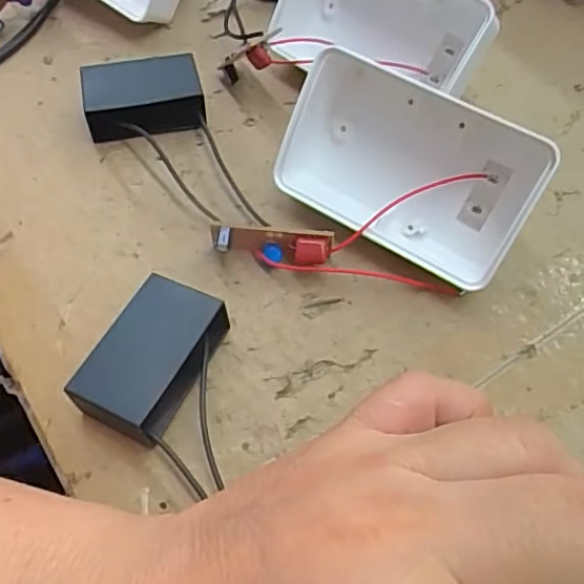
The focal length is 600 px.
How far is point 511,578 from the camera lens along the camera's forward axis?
102mm

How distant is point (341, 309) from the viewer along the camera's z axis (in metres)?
0.22

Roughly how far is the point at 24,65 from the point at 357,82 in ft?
0.53

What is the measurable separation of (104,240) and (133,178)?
33 millimetres

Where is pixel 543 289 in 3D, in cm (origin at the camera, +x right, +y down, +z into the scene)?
(9.4, -0.1, 22.4)

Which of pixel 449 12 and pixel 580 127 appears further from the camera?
pixel 580 127

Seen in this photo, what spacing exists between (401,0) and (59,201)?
16.6 centimetres

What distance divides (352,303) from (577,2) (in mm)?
229

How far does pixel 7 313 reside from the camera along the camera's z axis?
0.695 feet

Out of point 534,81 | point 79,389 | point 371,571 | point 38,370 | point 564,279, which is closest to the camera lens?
point 371,571

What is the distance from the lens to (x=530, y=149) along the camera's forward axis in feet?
0.69

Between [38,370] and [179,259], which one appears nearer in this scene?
[38,370]

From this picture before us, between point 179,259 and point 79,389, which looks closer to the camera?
point 79,389

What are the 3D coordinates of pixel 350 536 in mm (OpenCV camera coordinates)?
(10, 42, 104)

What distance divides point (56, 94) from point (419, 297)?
0.19 m

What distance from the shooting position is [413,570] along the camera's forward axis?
98mm

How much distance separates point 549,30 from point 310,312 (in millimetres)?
211

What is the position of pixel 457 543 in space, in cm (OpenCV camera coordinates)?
(2.8, 4.3, 10.2)

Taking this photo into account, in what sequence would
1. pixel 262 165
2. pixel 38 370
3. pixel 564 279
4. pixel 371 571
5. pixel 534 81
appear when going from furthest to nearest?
pixel 534 81 → pixel 262 165 → pixel 564 279 → pixel 38 370 → pixel 371 571

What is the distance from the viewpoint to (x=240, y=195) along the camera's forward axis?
24.3 cm

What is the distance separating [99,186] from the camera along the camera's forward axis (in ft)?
0.80

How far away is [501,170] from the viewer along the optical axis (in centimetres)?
21.6

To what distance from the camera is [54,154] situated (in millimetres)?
252
